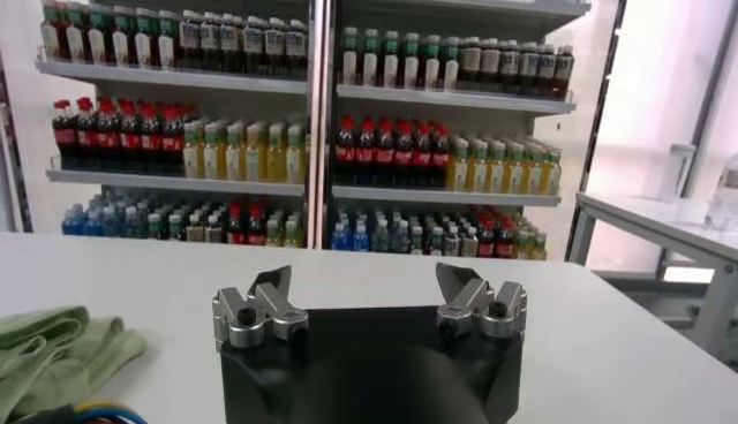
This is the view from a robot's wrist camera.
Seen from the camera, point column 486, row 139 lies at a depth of one hundred forty-nine centimetres.
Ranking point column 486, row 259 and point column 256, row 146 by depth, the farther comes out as point column 256, row 146.
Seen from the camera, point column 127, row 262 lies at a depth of fifty-one centimetres.
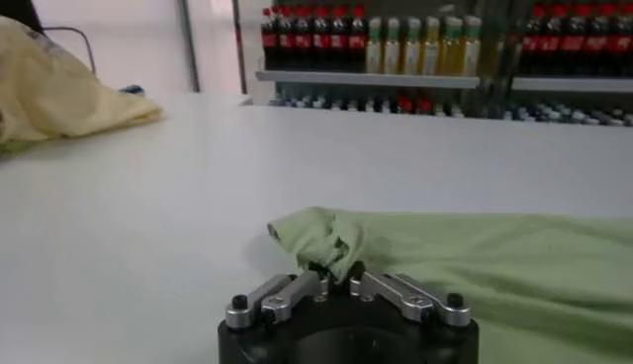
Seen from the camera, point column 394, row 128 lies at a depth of forty-nine centimetres.
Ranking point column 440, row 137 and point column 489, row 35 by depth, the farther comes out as point column 489, row 35.
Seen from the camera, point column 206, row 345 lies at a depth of eighteen centimetres.
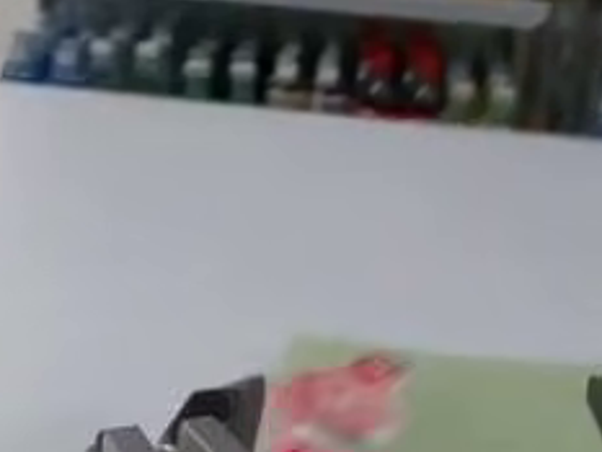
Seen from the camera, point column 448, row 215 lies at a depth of forty-four centimetres.
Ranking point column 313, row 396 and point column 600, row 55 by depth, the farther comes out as point column 600, row 55.
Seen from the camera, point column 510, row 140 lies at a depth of fifty-five centimetres.
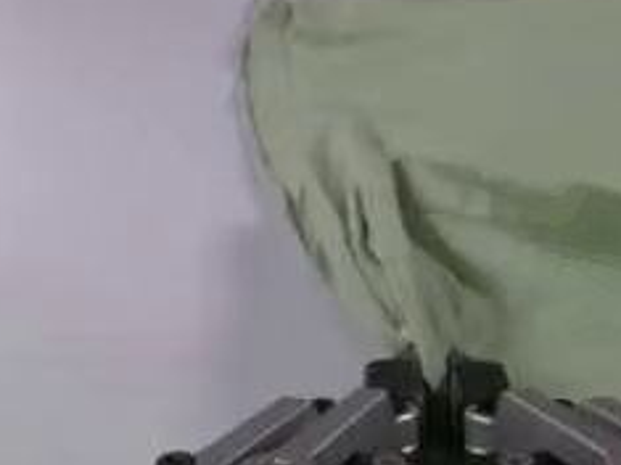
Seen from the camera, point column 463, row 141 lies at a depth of thirty-five centimetres.
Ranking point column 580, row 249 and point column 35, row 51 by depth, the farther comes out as point column 35, row 51.
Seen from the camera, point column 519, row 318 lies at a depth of twenty-seven centimetres.
